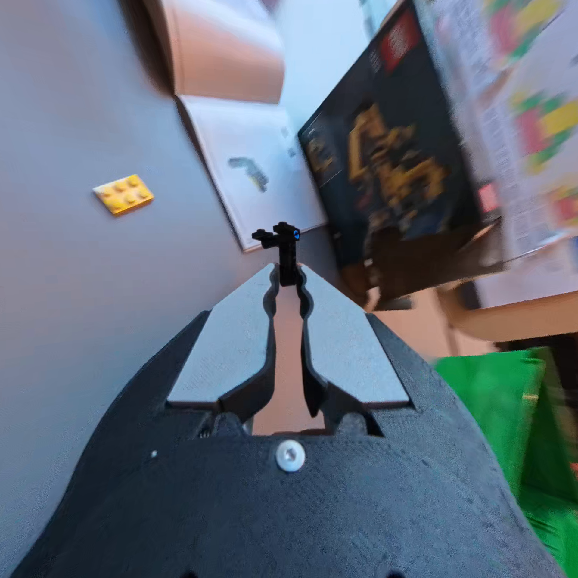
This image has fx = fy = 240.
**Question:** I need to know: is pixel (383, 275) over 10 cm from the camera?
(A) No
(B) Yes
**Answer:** (B) Yes

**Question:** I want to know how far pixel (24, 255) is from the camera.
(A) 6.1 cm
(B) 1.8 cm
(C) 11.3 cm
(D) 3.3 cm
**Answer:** (C) 11.3 cm

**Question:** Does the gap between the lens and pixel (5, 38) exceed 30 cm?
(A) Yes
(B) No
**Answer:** (B) No

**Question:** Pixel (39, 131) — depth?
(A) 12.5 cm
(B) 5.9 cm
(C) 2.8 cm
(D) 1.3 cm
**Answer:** (A) 12.5 cm

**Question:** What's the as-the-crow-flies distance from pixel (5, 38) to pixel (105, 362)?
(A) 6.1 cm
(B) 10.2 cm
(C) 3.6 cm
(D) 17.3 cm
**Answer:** (D) 17.3 cm

